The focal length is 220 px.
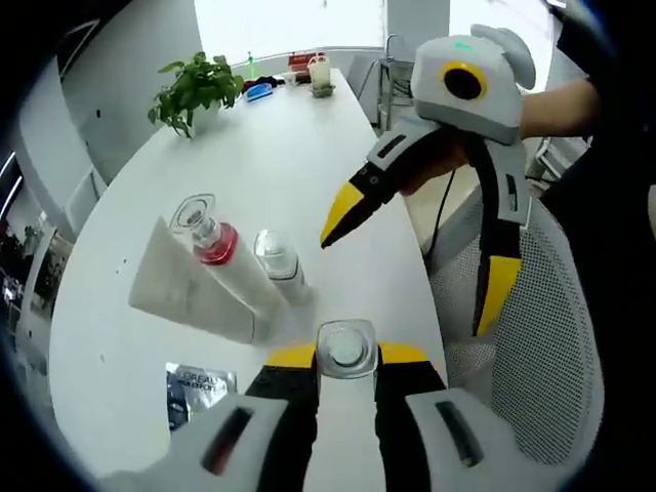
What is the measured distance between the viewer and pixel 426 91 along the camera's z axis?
10.2 cm

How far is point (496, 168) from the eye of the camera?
4.11 inches

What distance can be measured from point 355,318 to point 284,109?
75.8 centimetres

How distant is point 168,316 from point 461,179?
2001 mm

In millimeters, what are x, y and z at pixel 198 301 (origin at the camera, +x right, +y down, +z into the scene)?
(-98, 42, 133)

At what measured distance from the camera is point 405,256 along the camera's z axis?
29.9 cm

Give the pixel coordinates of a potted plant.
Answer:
[195,90]

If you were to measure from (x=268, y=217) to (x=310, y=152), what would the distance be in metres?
0.212

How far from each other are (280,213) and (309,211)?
0.050 m

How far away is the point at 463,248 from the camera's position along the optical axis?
25.2 centimetres

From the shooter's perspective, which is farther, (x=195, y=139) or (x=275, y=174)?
(x=195, y=139)

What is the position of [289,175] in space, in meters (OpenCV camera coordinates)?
(-0.087, -0.141, 0.420)

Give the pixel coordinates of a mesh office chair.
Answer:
(543, 349)

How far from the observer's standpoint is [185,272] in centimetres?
12.4

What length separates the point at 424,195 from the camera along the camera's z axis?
1494 mm

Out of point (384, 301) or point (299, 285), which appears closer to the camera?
point (299, 285)

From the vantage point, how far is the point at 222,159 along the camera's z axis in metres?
0.493

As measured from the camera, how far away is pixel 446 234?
267 mm

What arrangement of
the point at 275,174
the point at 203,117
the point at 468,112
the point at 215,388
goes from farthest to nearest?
the point at 203,117 → the point at 275,174 → the point at 215,388 → the point at 468,112
